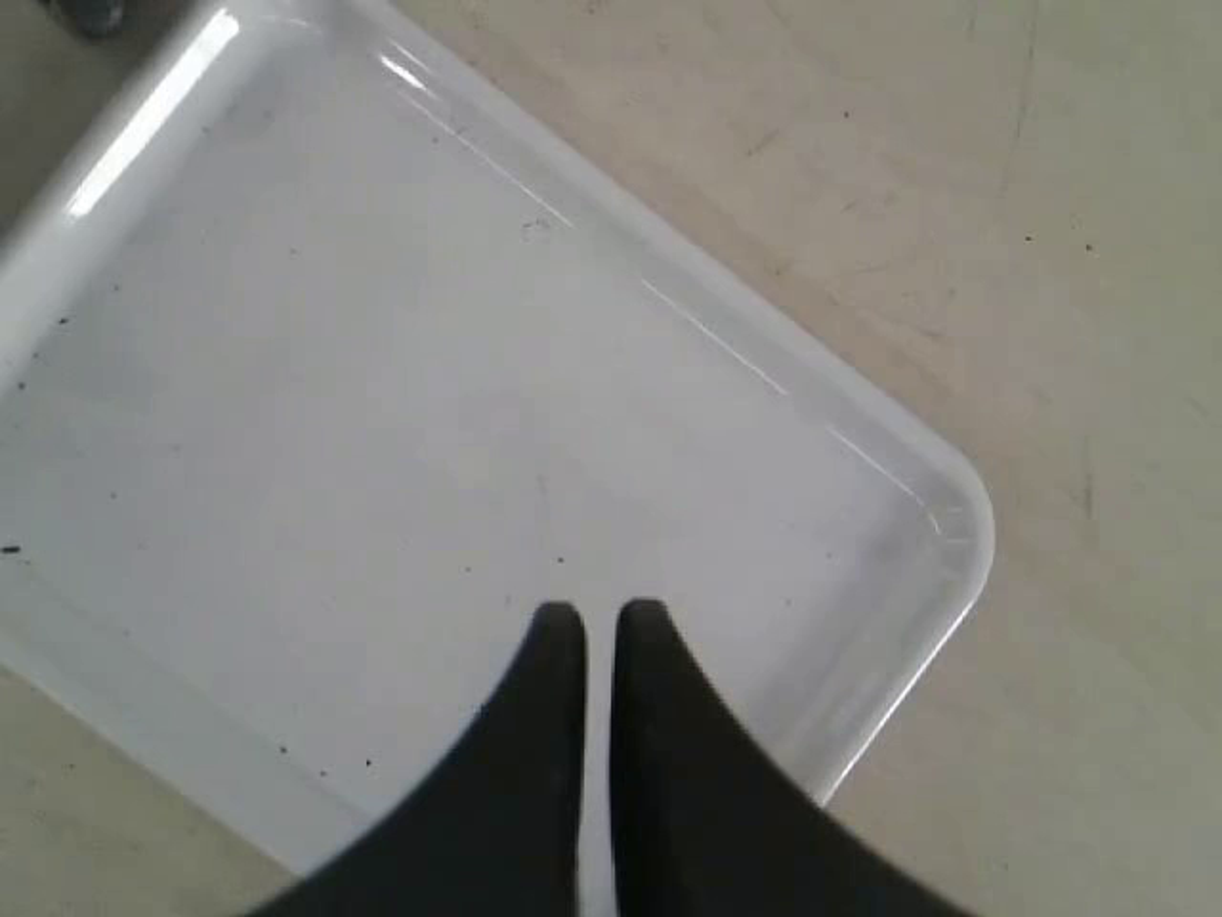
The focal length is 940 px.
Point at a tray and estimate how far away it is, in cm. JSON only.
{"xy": [367, 381], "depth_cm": 25.6}
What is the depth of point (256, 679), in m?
0.257
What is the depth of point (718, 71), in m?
0.259
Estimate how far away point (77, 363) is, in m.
0.253
